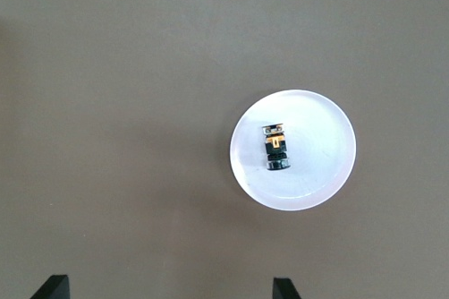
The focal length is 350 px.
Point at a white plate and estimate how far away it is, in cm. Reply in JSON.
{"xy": [318, 132], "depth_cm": 52.0}
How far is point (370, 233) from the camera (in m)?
0.553
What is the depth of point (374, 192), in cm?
53.8
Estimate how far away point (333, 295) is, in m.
0.584
